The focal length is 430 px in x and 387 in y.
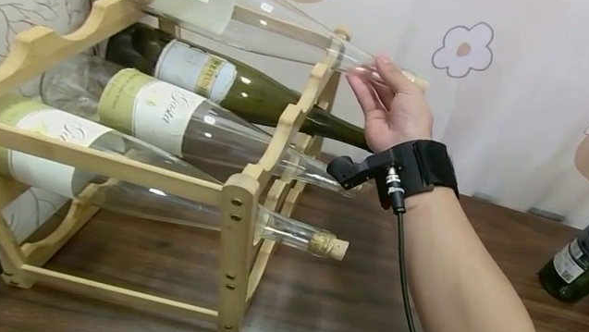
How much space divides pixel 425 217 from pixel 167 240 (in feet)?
1.09

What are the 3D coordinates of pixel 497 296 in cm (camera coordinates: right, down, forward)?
(15.4, 11.1, 29.9)

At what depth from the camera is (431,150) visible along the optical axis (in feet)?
1.27

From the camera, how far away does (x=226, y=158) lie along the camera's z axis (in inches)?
22.18

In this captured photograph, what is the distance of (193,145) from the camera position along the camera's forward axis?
58.3cm

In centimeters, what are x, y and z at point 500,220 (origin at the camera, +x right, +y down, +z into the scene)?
(35.4, 10.2, 69.1)

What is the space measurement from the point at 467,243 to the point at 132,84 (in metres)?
0.36

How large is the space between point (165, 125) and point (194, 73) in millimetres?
104

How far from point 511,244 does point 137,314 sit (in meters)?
0.54

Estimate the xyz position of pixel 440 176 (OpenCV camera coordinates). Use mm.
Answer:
(132, 10, 379)

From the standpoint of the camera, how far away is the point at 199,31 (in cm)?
52.8

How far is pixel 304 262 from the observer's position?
0.54 metres

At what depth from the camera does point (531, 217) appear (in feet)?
2.25

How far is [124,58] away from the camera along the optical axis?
563 mm

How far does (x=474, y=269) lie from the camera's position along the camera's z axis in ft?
1.03

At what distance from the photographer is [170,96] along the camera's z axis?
1.543ft

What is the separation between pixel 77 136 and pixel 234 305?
203 mm

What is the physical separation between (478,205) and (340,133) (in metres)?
0.34
